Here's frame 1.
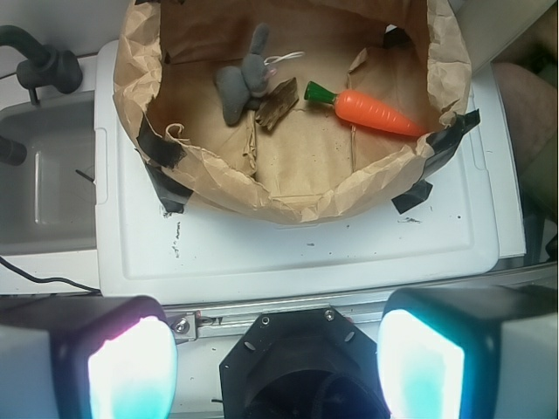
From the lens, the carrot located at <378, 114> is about 29.2 centimeters away.
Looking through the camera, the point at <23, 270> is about 35.1 centimeters away.
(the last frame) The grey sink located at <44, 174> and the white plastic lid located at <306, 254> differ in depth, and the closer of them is the white plastic lid.
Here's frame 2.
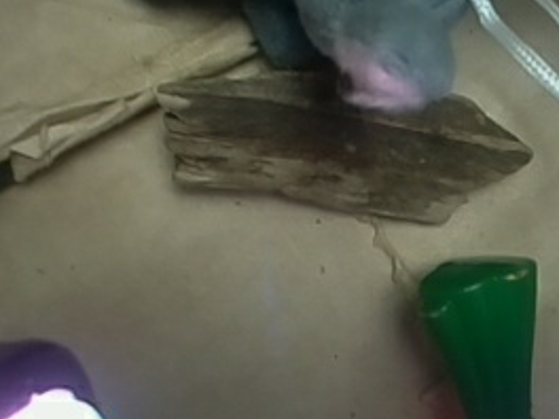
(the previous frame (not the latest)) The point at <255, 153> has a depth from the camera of 31.2 centimeters.
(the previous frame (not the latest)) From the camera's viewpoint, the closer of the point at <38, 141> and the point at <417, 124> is the point at <417, 124>.
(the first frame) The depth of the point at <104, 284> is 31.9 centimeters.
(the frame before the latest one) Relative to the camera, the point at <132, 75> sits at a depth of 20.0 centimeters.
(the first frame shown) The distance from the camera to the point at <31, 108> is 37.8 centimeters.
